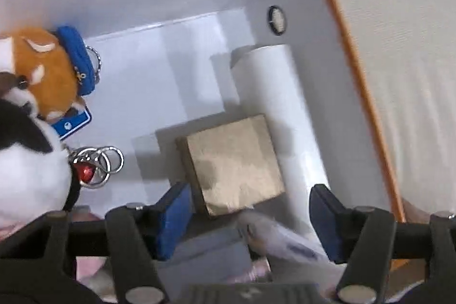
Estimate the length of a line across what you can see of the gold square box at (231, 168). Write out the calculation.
True size ≈ 5.7 cm
Edge pixels: (219, 125), (243, 209)
Size in pixels = √((243 − 219)² + (209 − 125)²) = 87 px
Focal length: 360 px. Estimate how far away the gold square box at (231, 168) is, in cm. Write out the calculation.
Depth = focal length × true size ÷ size in pixels = 360 × 5.7 ÷ 87 = 23.6 cm
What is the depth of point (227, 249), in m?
0.197
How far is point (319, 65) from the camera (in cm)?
23.0
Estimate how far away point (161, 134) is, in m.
0.254
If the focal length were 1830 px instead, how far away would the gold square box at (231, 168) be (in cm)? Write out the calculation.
Depth = focal length × true size ÷ size in pixels = 1830 × 5.7 ÷ 87 = 119.9 cm
